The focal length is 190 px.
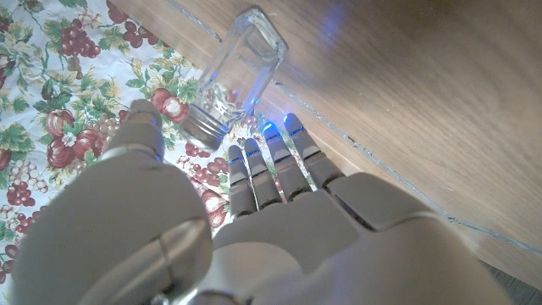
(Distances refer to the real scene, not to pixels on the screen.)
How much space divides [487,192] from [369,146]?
0.096 meters

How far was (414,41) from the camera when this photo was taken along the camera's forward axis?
8.3 cm

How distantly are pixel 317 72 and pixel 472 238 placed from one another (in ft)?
1.113

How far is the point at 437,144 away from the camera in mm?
136

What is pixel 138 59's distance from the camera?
45.5 cm

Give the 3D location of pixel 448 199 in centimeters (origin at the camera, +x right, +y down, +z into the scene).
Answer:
(20.3, 4.4, 21.2)

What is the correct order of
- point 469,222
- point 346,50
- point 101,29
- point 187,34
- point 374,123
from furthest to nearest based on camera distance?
point 101,29 → point 187,34 → point 469,222 → point 374,123 → point 346,50

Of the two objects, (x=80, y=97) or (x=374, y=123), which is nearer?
(x=374, y=123)

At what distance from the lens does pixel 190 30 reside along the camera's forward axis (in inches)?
10.21

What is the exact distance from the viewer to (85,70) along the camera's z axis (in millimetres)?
449

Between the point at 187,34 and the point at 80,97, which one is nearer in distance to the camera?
the point at 187,34

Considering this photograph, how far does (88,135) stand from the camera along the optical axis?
0.455m

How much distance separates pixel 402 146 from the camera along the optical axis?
171 mm

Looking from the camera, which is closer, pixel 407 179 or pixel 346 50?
pixel 346 50

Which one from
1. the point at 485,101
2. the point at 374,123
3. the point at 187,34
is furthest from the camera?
the point at 187,34

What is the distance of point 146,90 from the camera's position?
461mm

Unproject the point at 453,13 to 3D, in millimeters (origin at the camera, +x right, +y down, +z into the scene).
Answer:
(65, -46, 67)

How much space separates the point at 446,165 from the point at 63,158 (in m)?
0.695

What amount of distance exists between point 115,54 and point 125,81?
5.8cm

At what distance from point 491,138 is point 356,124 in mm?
95

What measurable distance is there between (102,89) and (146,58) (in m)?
0.125

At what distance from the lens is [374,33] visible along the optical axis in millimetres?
92

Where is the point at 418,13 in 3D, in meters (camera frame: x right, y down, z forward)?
(0.059, -0.051, 0.073)
